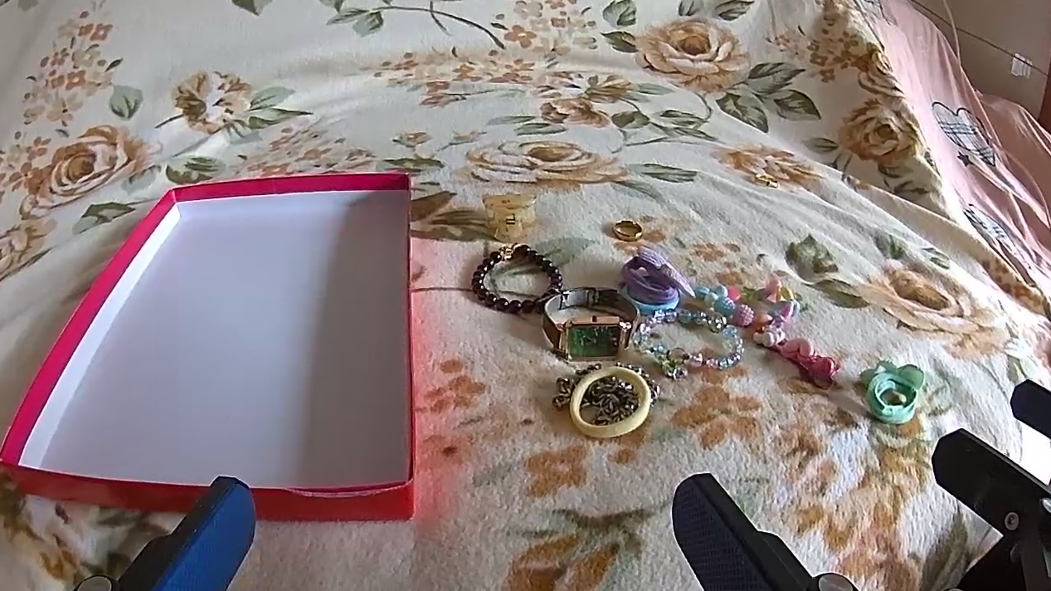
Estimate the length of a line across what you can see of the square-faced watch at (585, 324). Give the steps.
Physical size: about 5.1 cm
Edges: (543, 324), (634, 324)
Apparent size = 634 - 543 = 91 px
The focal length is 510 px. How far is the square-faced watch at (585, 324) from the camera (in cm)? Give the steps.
Depth = focal length * physical size / apparent size = 510 * 5.1 / 91 = 28.6 cm
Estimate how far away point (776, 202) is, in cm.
40.3
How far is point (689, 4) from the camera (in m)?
0.622
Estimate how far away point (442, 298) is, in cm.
31.9
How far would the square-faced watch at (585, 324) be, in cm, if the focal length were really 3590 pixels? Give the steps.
Depth = focal length * physical size / apparent size = 3590 * 5.1 / 91 = 201.2 cm
